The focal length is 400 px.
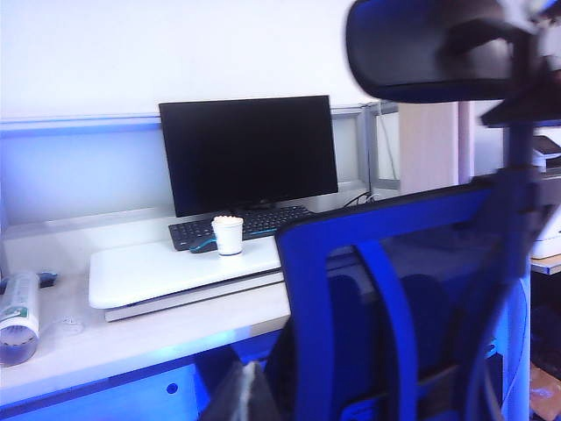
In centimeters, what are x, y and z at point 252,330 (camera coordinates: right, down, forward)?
(-6.7, 22.3, 74.8)

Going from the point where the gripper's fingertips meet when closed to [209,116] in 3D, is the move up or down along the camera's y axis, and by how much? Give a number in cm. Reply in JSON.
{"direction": "up", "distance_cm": 31.3}

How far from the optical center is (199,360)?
0.812 m

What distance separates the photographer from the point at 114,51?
3.778ft

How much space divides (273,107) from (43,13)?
669 mm

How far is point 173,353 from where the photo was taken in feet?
2.273

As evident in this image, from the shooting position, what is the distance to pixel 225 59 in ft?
4.179

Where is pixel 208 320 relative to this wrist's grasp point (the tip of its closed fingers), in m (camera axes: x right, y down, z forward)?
(-0.146, 0.174, 0.679)

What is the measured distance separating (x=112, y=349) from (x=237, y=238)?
0.378 m

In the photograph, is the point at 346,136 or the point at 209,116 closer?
the point at 209,116

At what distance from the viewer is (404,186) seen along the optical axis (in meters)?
1.203

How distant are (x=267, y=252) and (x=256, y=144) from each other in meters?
0.372

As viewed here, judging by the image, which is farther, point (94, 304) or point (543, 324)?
point (543, 324)

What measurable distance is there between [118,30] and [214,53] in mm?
277

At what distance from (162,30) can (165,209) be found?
537 millimetres

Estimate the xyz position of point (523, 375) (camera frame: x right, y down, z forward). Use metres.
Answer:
(0.617, 0.430, 1.045)

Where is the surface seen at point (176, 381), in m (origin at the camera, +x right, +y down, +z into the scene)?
(-0.238, 0.363, 0.856)

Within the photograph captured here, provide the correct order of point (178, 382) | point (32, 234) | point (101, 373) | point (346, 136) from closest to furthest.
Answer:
point (101, 373) → point (178, 382) → point (32, 234) → point (346, 136)

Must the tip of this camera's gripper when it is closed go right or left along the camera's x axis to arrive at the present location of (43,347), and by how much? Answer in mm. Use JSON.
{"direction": "left", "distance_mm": 427}

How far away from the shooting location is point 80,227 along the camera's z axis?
1168 mm

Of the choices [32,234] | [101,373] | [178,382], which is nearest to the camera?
[101,373]

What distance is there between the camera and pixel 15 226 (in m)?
1.117

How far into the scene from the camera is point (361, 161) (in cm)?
151.6

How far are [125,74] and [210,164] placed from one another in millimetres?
361

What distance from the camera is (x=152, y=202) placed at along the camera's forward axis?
49.57 inches

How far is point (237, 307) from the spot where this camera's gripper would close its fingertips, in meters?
0.756

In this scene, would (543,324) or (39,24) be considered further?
(543,324)
